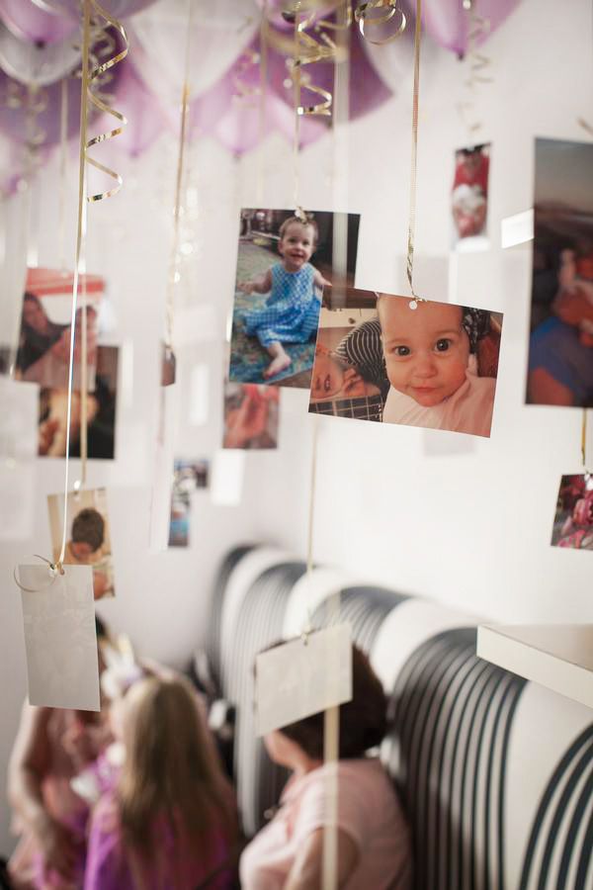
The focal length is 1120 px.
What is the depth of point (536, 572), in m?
1.441
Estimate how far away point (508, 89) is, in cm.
150.3
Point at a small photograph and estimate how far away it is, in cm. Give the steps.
Position in the image: (408, 364)
Opposite edges: (315, 356), (497, 370)
Span in the image = √((497 − 315)² + (370 − 356)²) = 183 px
Real span ≈ 15.2 cm
Depth = focal length × real span / span in the image = 1120 × 15.2 / 183 = 93.0 cm
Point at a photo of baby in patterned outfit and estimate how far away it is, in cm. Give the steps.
Position in the image: (283, 292)
Opposite edges: (261, 381), (300, 211)
Span in the image = √((300 − 261)² + (381 − 211)²) = 174 px
Real span ≈ 15.7 cm
Depth = focal length × real span / span in the image = 1120 × 15.7 / 174 = 101.1 cm
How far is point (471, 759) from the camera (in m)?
1.354
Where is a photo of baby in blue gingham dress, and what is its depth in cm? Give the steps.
Position in the image: (287, 294)
Opposite edges: (269, 379), (304, 217)
Span in the image = √((304 − 269)² + (379 − 217)²) = 166 px
Real span ≈ 14.9 cm
Depth = focal length × real span / span in the image = 1120 × 14.9 / 166 = 100.5 cm
